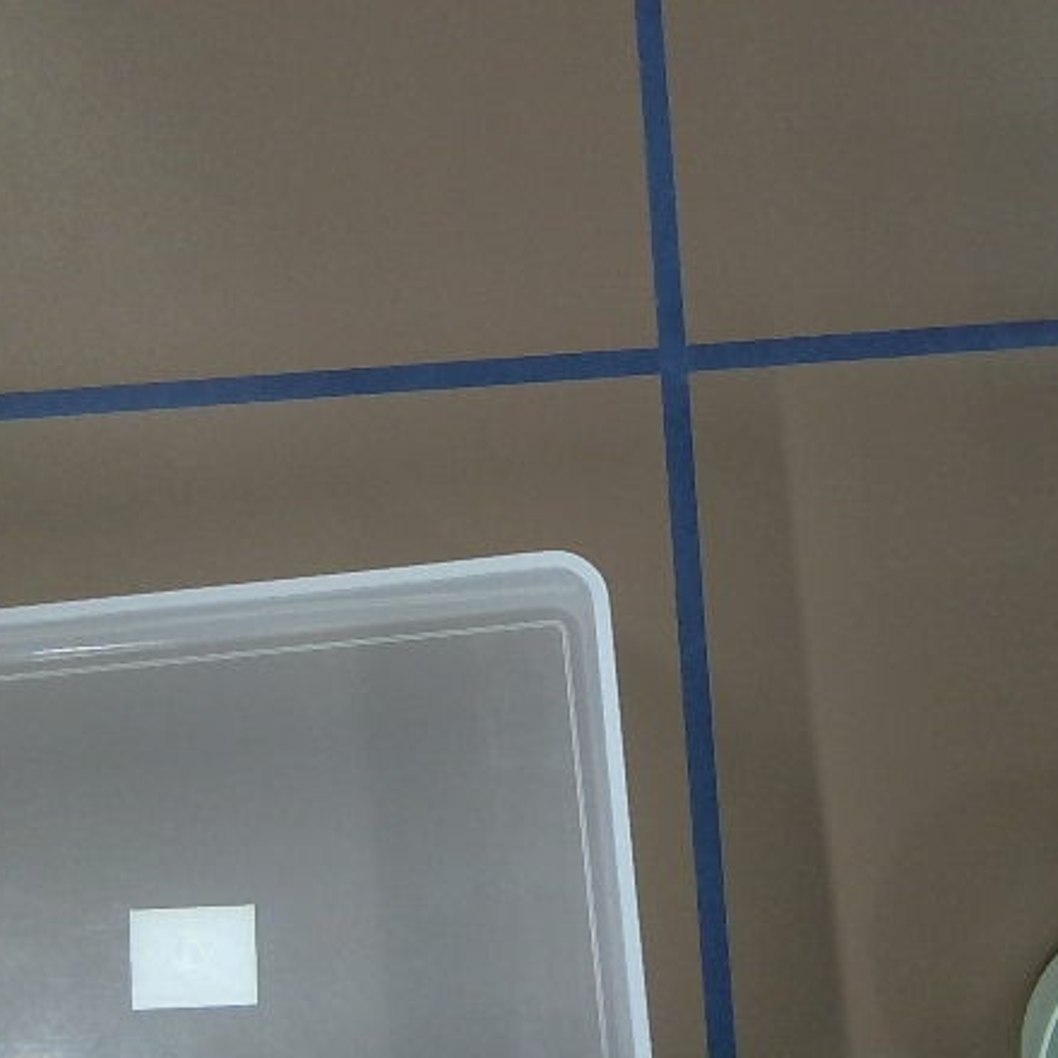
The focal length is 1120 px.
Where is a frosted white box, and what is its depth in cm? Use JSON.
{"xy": [188, 955], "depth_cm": 40.1}
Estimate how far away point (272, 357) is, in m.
0.41
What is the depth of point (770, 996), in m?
0.40
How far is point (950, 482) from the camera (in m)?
0.41
